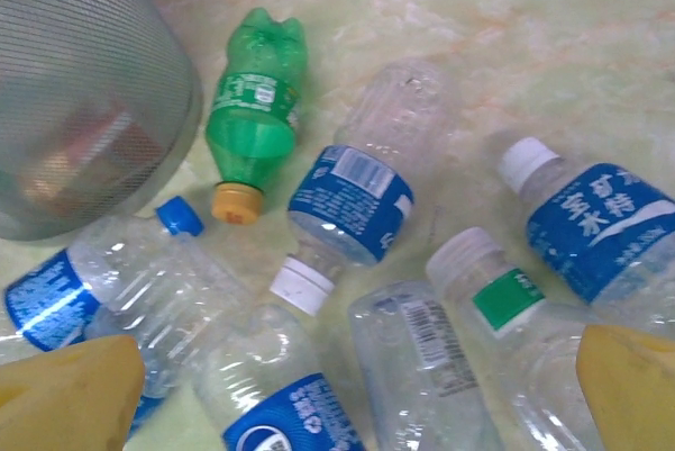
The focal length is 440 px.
Operator: After turning the printed photo 360 degrees, which side of the white-capped bottle at column 530, row 335 is the green bottle at column 251, row 136 on, left or right?
Robot: left
Operator: If this photo were mirrored top-to-bottom, would the green bottle at column 251, row 136 appear on the left or right of the blue-labelled bottle at column 44, row 310?
Robot: right
Operator: If the picture were flipped upside down, would the blue-labelled bottle at column 44, row 310 be below the green bottle at column 251, row 136?
Robot: no
Operator: One person says the white-capped bottle at column 530, row 335 is left of the blue-labelled bottle at column 44, row 310 in the camera view; another says right. Which word did the mistaken person use: right or left?
Robot: left
Operator: In a camera coordinate system whose z axis points into the scene, would the white-capped bottle at column 530, row 335 sit at a lower z than the green bottle at column 251, row 136?
Robot: yes
